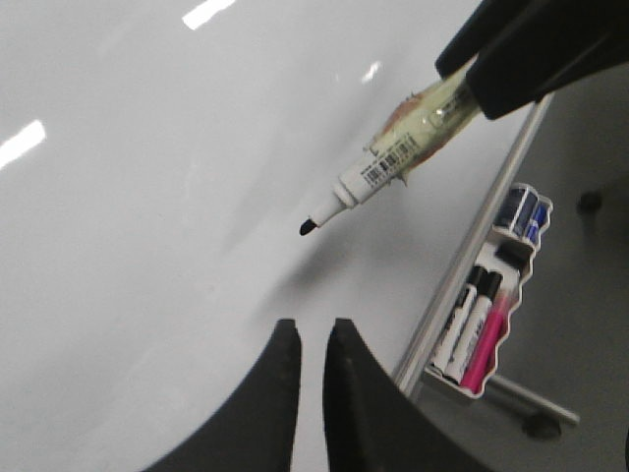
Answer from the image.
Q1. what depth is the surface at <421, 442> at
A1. Approx. 0.068 m

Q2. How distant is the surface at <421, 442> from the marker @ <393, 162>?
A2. Approx. 0.132 m

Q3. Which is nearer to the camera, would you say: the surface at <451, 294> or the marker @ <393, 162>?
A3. The marker @ <393, 162>

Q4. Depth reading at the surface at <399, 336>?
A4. Approx. 0.299 m

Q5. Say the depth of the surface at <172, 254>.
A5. Approx. 0.195 m

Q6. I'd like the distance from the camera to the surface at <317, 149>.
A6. Approx. 0.255 m

